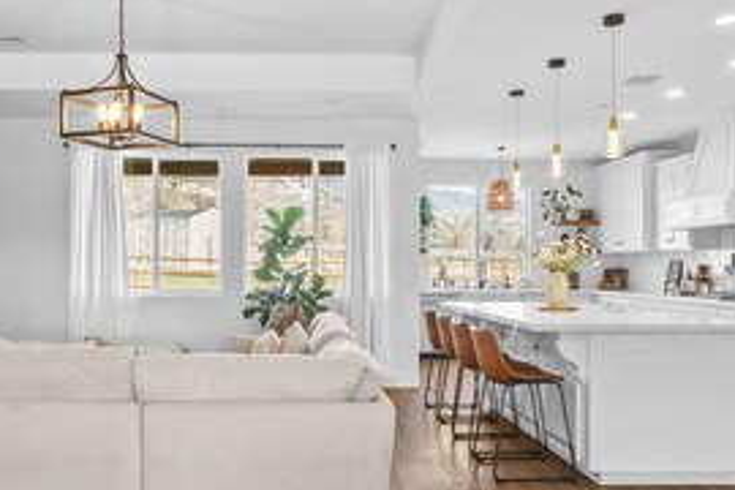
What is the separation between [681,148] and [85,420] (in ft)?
24.8

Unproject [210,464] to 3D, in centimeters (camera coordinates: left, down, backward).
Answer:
(60, 83, -279)

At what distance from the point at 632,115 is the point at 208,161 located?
3913mm

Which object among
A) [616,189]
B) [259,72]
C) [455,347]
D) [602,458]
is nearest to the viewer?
[602,458]

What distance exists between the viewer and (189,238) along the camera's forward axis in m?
7.23

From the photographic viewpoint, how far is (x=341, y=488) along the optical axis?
9.26 ft

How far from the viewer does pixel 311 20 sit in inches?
202

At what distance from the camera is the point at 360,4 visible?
483 centimetres

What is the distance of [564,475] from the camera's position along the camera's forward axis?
418 centimetres

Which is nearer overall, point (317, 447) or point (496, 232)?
point (317, 447)

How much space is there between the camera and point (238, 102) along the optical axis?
626 centimetres

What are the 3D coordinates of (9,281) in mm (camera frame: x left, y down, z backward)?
(3378, 350, -6787)

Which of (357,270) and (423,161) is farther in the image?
(423,161)

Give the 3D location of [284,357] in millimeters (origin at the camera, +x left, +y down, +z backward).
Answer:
(336, 443, -2902)

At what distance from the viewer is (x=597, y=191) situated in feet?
32.4

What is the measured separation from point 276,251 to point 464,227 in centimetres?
375

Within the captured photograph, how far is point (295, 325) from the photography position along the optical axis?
4.22 m

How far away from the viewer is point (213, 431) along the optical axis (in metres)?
2.80

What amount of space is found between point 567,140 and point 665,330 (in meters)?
4.50

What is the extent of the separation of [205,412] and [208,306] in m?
4.47

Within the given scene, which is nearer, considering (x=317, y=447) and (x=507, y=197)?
(x=317, y=447)

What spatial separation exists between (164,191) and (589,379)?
183 inches

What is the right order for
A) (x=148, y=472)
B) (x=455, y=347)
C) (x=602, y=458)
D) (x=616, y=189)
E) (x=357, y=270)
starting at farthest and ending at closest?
(x=616, y=189), (x=357, y=270), (x=455, y=347), (x=602, y=458), (x=148, y=472)
